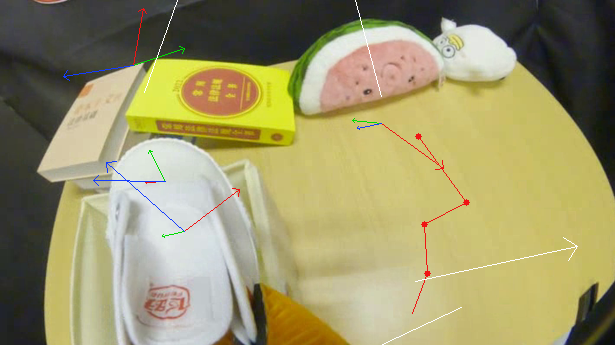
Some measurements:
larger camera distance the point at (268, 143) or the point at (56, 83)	the point at (56, 83)
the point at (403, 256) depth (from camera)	26.3 centimeters
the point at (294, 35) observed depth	62.1 centimeters
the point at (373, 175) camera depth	31.8 centimeters
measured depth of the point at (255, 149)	35.2 centimeters
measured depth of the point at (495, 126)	34.1 centimeters
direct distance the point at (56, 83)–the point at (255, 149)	67.4 centimeters
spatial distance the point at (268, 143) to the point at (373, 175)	14.0 centimeters
